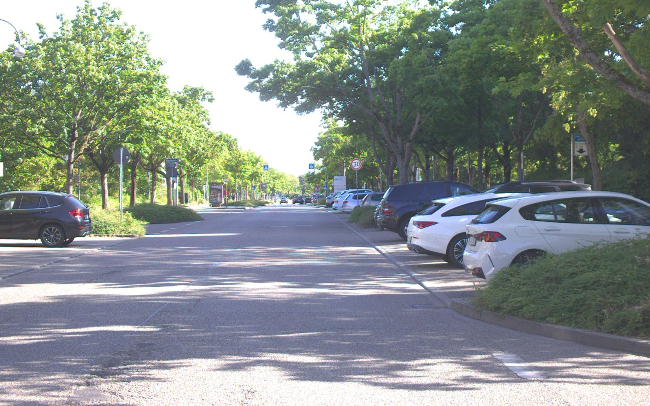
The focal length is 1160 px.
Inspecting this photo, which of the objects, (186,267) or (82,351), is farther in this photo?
(186,267)

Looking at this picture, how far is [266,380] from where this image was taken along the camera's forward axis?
31.2 feet

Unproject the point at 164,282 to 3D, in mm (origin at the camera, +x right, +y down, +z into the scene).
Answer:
(-2728, 1425, 19953)

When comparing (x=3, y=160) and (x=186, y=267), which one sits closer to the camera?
(x=186, y=267)

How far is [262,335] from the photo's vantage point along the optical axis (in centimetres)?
1254

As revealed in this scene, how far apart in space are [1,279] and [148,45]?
40.2 metres

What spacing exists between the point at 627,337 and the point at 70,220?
22.5 m

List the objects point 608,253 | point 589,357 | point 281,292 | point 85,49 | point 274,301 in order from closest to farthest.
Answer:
point 589,357
point 608,253
point 274,301
point 281,292
point 85,49

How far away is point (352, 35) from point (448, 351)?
39.3 m

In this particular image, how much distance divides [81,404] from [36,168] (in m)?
55.3

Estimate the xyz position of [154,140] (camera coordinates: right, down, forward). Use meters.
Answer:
(-10.77, -3.68, 74.04)

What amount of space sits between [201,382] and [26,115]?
5122 cm

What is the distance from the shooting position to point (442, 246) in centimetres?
2230

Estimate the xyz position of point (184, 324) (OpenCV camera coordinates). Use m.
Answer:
(-1.62, 1.46, 13.58)

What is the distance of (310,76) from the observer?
48.4 m

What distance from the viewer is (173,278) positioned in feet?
68.0

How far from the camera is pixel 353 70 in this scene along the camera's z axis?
176ft

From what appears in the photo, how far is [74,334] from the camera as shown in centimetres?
1244

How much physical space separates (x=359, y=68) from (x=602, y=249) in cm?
3603

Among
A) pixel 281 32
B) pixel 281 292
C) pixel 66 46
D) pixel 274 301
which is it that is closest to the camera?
pixel 274 301

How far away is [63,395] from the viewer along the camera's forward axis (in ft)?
28.5

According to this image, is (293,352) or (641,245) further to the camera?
(641,245)

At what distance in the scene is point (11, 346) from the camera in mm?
11578
